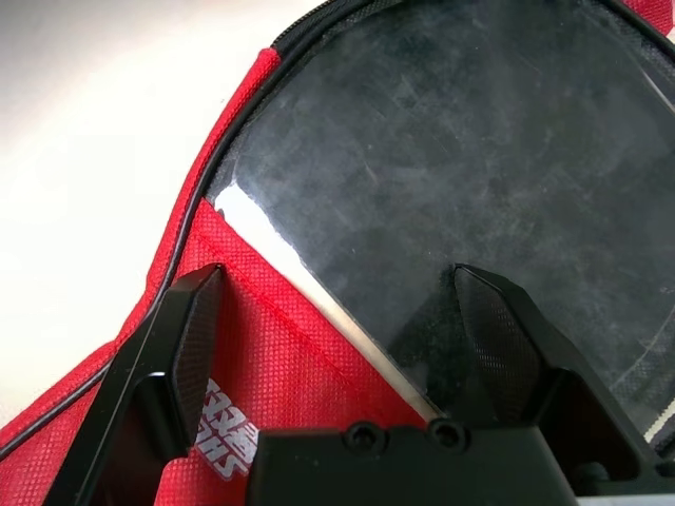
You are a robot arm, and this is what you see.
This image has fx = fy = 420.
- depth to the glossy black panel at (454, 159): 14 centimetres.
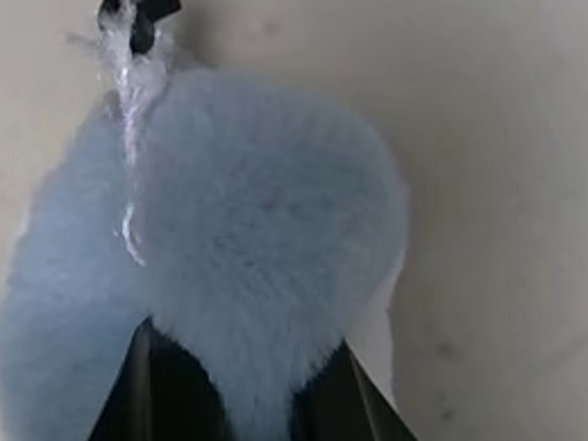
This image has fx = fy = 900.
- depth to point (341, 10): 17 centimetres.
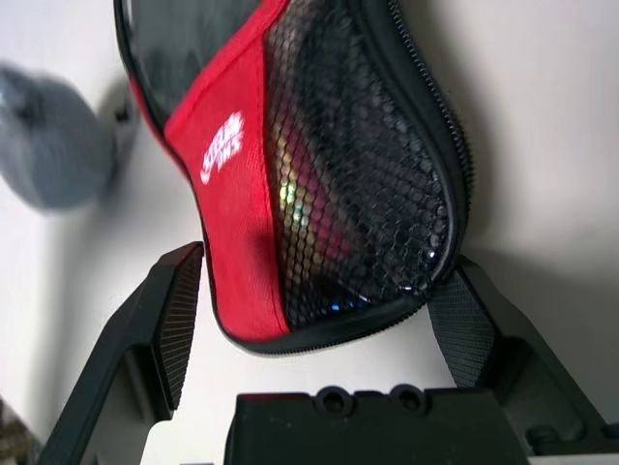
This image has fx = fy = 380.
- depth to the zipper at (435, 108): 11 centimetres.
